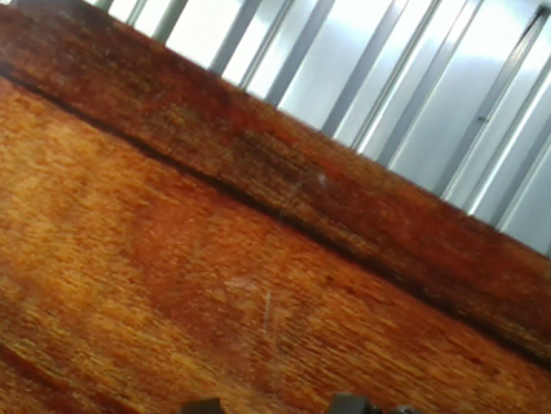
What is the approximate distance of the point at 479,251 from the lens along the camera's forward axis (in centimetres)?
43.4

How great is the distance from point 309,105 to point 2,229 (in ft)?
0.683

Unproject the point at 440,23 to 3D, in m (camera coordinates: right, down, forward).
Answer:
(0.102, -0.113, 0.431)

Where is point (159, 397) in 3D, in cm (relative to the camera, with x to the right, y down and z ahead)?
(-7.4, 12.2, 44.6)

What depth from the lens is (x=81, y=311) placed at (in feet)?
1.459

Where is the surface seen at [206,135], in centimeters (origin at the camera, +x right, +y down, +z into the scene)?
(-4.3, -4.5, 43.6)

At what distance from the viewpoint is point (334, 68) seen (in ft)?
1.426

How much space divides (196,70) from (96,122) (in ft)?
0.233

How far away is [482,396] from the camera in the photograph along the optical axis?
1.438ft

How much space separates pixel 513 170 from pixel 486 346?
112 millimetres

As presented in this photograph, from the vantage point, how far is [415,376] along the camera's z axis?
17.27 inches

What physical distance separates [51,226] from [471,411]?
0.290 meters

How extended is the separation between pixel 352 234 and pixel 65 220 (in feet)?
0.593

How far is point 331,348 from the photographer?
17.33 inches

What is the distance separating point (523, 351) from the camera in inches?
17.17

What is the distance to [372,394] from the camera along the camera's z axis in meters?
0.440

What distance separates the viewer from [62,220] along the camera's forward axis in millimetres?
442

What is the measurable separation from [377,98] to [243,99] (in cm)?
8.4
